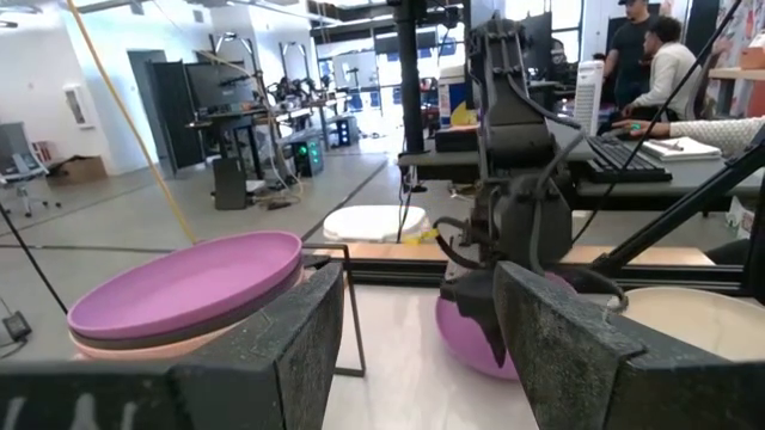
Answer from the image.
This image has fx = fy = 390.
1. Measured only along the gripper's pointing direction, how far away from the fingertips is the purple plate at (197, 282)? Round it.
approximately 24 cm
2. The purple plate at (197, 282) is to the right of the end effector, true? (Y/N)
N
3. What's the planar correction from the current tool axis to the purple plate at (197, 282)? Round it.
20 cm left, then 14 cm down
